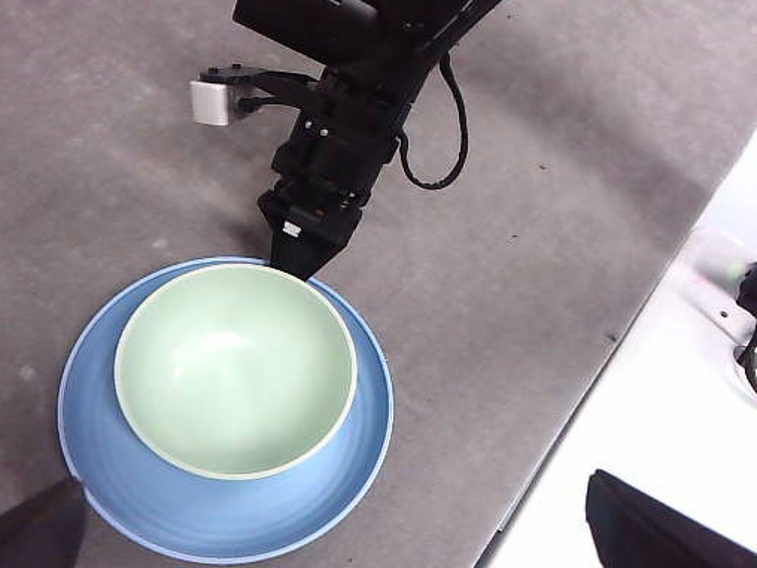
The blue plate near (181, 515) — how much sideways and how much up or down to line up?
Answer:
0.088 meters to the left / 0.154 meters down
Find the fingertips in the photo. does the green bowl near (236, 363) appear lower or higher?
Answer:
higher
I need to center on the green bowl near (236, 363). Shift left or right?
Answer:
left
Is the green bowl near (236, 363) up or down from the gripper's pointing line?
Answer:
down
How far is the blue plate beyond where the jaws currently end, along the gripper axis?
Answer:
0.208 meters
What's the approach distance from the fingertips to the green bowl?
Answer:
0.288 meters
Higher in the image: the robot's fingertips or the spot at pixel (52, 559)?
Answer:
the robot's fingertips
